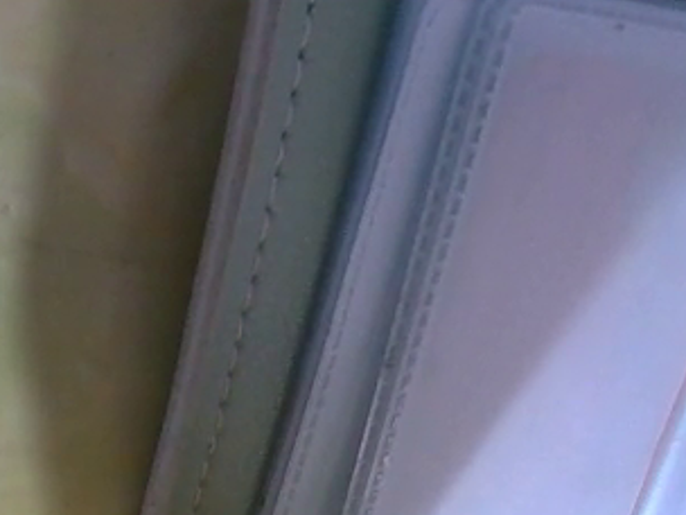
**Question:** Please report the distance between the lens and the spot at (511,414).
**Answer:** The spot at (511,414) lies at roughly 9.9cm from the camera.

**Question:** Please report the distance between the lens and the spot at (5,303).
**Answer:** The spot at (5,303) lies at roughly 6.6cm from the camera.

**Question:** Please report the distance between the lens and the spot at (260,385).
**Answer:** The spot at (260,385) lies at roughly 8.0cm from the camera.

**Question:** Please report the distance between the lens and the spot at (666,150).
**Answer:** The spot at (666,150) lies at roughly 9.9cm from the camera.

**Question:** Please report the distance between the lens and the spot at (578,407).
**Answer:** The spot at (578,407) lies at roughly 10.7cm from the camera.

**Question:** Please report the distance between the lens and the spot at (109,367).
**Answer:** The spot at (109,367) lies at roughly 7.4cm from the camera.

